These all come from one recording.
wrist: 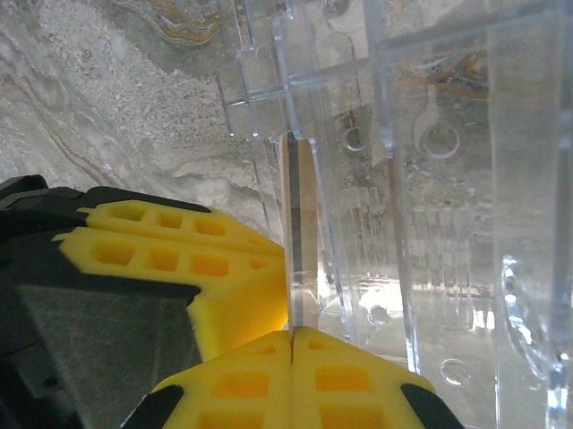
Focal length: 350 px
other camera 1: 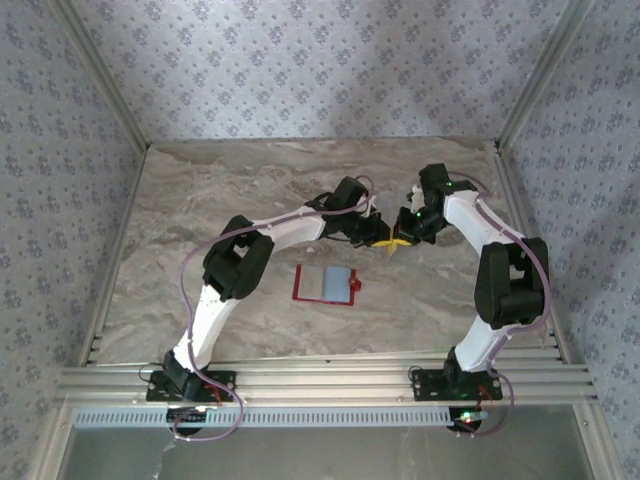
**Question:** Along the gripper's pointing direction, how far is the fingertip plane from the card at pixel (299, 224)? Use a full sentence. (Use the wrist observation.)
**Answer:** The forward offset of the card at pixel (299, 224) from the gripper's fingertips along the tool axis is 1.2 centimeters.

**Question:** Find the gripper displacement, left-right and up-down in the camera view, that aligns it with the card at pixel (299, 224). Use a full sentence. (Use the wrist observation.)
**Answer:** To point right at the card at pixel (299, 224), I need to shift 0.2 centimeters right and 3.1 centimeters up.

